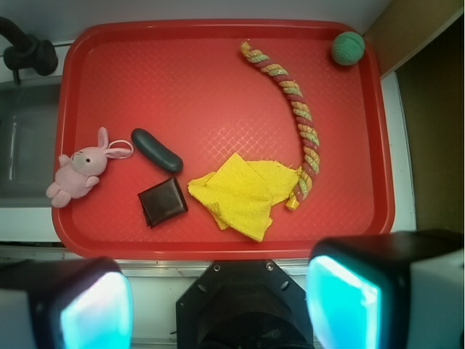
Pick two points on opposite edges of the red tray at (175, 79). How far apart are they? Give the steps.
True span ≈ 29.3 cm
Edge pixels: (223, 20), (223, 259)
Span in the image = 259 − 20 = 239 px
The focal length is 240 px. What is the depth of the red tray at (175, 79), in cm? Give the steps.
Distance from the camera = focal length × true span / span in the image = 240 × 29.3 / 239 = 29.4 cm
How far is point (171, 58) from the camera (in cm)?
30.3
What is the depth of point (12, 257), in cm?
27.6
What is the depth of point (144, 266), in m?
0.278
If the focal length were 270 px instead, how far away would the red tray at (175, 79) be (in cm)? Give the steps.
Distance from the camera = focal length × true span / span in the image = 270 × 29.3 / 239 = 33.1 cm
